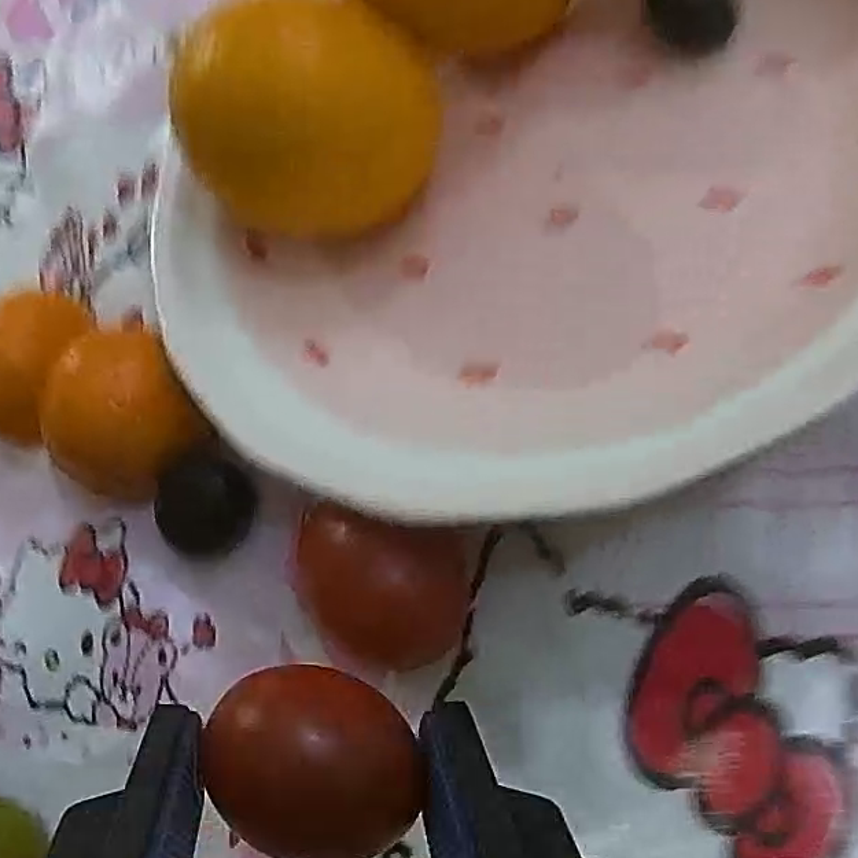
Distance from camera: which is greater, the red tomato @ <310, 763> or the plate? The plate, by depth.
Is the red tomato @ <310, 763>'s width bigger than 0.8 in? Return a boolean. True
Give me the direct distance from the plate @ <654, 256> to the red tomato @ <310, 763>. Approximately 4.8 in.
